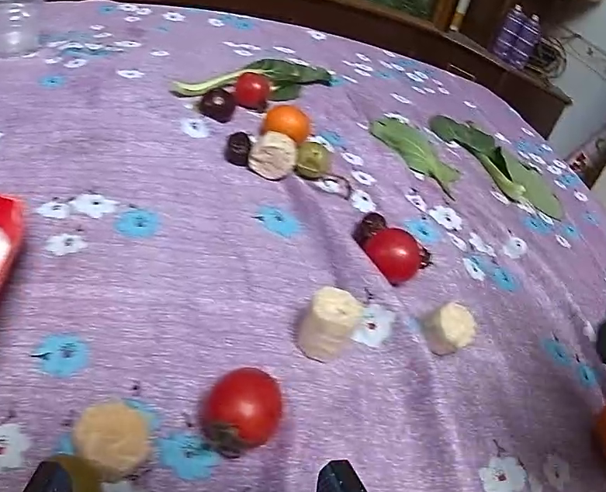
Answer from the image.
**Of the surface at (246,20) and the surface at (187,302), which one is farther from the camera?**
The surface at (246,20).

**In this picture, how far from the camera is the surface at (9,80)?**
35.4 centimeters.

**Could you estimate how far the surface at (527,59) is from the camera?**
149.0 centimeters.

